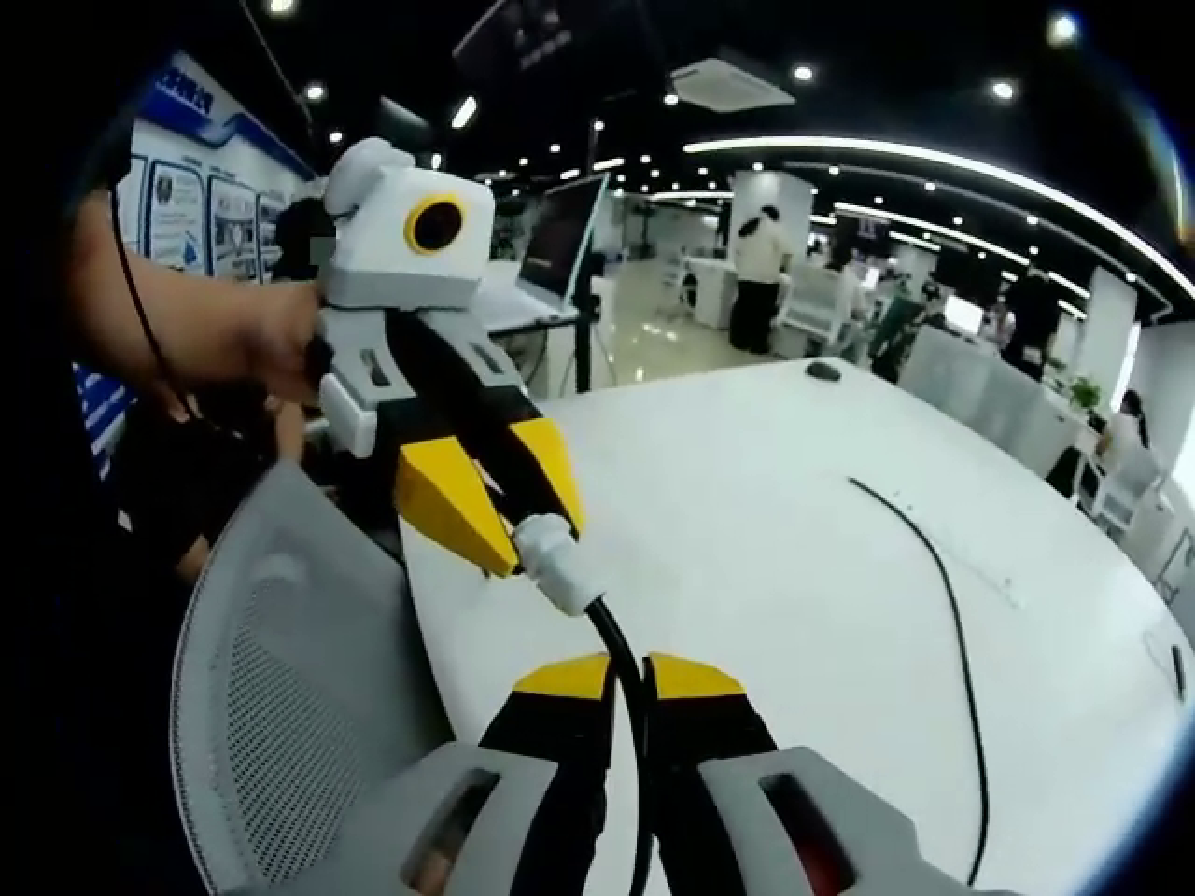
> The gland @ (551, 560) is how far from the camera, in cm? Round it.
11
